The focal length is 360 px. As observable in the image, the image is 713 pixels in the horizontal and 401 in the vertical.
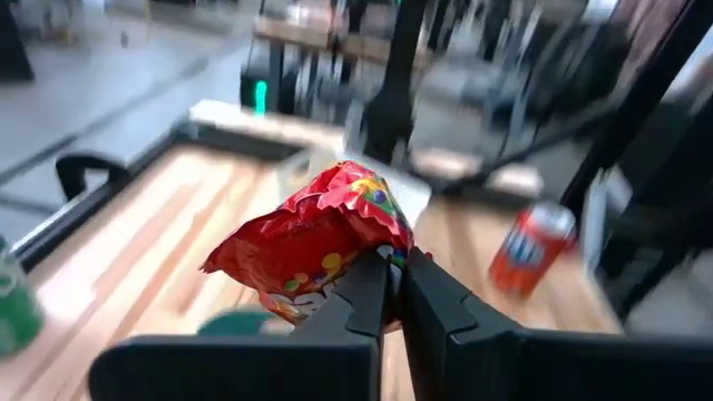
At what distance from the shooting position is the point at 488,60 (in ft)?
5.666

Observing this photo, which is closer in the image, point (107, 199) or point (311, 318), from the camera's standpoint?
point (311, 318)

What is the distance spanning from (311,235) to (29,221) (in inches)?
81.53

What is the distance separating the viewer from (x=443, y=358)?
0.202 feet

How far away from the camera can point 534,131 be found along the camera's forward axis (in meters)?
2.024

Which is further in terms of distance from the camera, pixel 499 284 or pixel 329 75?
pixel 329 75

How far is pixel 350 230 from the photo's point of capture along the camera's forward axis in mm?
103

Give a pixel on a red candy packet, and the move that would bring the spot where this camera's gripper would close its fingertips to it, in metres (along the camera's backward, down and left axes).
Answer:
(318,247), offset (0.002, -0.006, 0.022)

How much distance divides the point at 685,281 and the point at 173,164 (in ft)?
8.769

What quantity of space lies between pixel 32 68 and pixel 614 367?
392.1cm

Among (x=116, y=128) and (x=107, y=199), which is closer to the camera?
(x=107, y=199)

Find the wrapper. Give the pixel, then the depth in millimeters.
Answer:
(354,214), 100 millimeters

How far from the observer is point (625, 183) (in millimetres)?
2320

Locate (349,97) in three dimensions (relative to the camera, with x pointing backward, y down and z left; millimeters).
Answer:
(-2675, -786, 70)

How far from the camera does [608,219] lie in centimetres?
66.4

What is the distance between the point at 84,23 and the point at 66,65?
1237mm

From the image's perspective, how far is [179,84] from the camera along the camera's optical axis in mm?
3041

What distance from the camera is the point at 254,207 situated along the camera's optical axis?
55.4 cm

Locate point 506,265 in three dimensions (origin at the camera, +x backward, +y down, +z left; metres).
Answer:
(-0.473, 0.081, -0.194)
